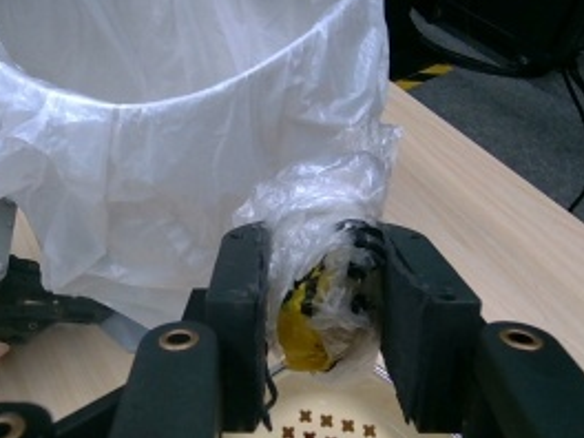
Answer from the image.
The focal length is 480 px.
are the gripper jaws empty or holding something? They're holding something.
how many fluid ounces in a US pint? 16 fluid ounces
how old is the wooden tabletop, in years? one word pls Unknown
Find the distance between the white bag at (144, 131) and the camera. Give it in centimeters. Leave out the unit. 19.2
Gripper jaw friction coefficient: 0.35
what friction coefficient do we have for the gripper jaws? 0.35
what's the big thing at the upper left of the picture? A bin with a plastic liner
